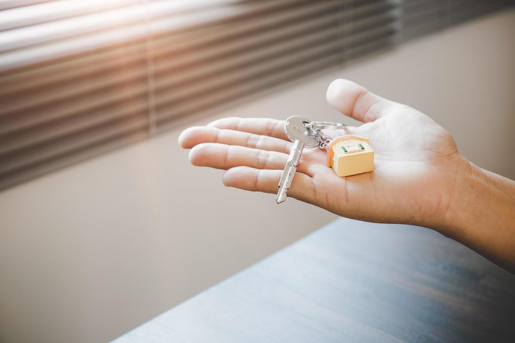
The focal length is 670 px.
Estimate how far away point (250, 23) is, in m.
0.57
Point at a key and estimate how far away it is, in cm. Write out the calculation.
Pixel: (299, 144)
Endpoints: (279, 203), (304, 118)
Size in pixels = sqrt((304 - 279)**2 + (203 - 118)**2) = 89 px
Real size ~ 5.8 cm
Distance from the camera = focal length * real size / size in pixels = 670 * 5.8 / 89 = 43.7 cm
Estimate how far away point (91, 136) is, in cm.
49.0
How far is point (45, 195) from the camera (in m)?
0.48
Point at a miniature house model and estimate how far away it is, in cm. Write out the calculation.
Pixel: (350, 155)
Endpoints: (327, 153), (373, 158)
Size in pixels = sqrt((373 - 327)**2 + (158 - 153)**2) = 46 px
Real size ~ 2.9 cm
Distance from the camera = focal length * real size / size in pixels = 670 * 2.9 / 46 = 42.2 cm
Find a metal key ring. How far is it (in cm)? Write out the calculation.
Pixel: (325, 125)
Endpoints: (309, 126), (346, 125)
Size in pixels = sqrt((346 - 309)**2 + (126 - 125)**2) = 37 px
Real size ~ 2.5 cm
Distance from the camera = focal length * real size / size in pixels = 670 * 2.5 / 37 = 45.3 cm
